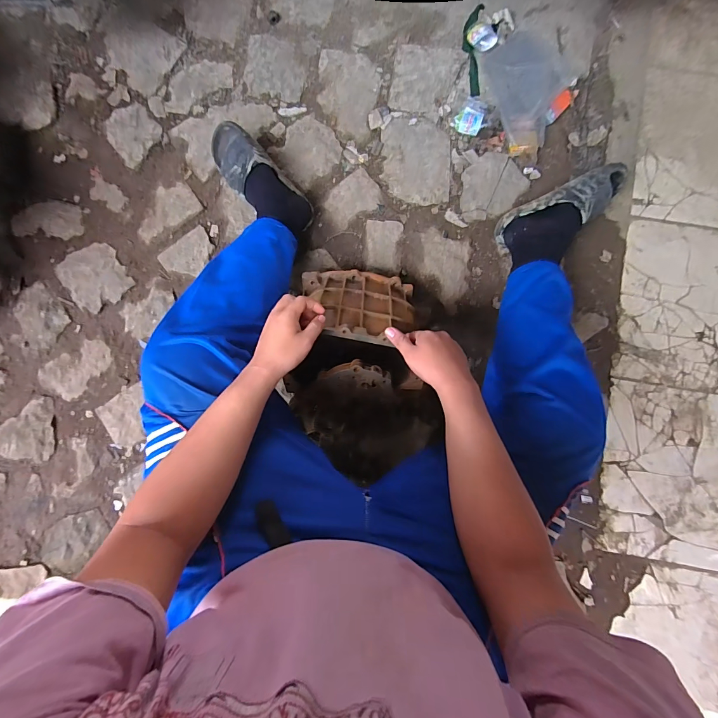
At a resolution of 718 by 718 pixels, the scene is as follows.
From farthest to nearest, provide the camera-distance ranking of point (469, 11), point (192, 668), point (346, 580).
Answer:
point (469, 11) → point (346, 580) → point (192, 668)

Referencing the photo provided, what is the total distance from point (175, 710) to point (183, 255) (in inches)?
36.23

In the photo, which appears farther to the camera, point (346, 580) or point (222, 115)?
point (222, 115)

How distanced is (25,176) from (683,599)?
1.942 meters

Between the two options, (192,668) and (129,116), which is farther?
(129,116)

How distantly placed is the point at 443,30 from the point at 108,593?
1301 millimetres

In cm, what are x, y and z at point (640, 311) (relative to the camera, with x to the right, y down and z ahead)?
(68.7, -11.7, 86.4)

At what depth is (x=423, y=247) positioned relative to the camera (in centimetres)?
88.5

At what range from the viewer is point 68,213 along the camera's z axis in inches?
37.23

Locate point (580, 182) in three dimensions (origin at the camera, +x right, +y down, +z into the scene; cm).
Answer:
(48.3, -38.5, 77.3)

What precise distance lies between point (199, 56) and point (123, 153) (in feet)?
1.086

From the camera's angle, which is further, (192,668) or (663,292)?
(663,292)

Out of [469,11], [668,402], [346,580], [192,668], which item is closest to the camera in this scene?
[192,668]

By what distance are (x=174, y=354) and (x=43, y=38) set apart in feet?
3.828

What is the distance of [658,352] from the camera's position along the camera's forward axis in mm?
854

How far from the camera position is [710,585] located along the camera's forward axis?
2.640 ft

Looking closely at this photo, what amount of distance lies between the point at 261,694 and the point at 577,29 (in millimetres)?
1373

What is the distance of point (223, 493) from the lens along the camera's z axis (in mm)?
458

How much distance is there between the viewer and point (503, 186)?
0.892 m

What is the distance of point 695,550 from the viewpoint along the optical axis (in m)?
0.816

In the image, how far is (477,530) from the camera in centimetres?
44.9

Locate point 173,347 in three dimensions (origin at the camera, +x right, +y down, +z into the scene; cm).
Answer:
(-27.9, -1.8, 53.3)

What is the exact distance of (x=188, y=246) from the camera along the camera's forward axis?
92.2 cm
